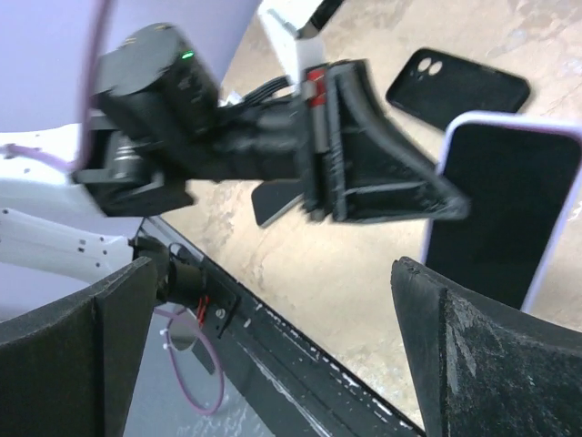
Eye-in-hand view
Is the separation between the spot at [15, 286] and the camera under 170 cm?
yes

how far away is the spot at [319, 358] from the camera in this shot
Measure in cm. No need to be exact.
44 cm

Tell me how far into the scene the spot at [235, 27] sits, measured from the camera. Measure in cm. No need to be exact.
81 cm

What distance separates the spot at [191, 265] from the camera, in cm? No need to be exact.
62 cm

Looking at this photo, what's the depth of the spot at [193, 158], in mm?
278 mm

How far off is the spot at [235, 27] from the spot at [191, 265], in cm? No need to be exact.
51 cm

